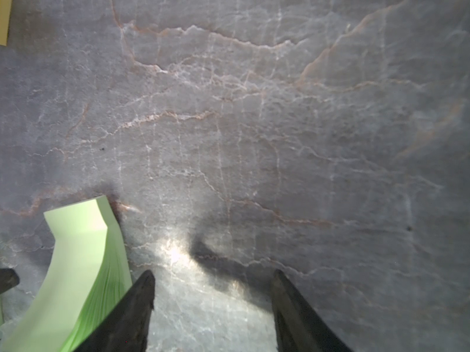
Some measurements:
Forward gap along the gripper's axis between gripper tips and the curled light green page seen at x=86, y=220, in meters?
0.037 meters
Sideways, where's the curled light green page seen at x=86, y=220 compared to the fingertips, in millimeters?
left: 81 millimeters
